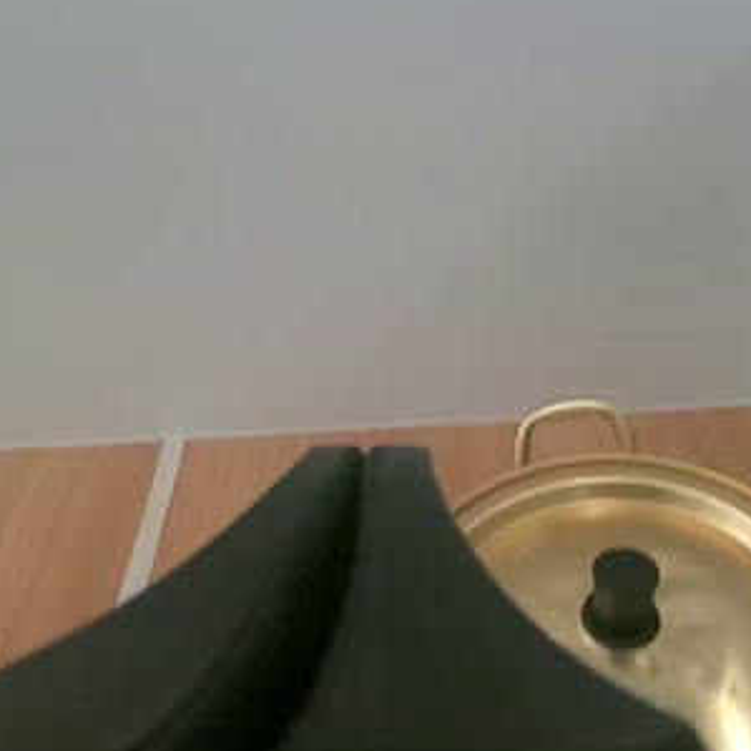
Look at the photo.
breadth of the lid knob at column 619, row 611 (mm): 21
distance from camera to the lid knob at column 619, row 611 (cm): 33
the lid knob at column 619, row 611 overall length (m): 0.03
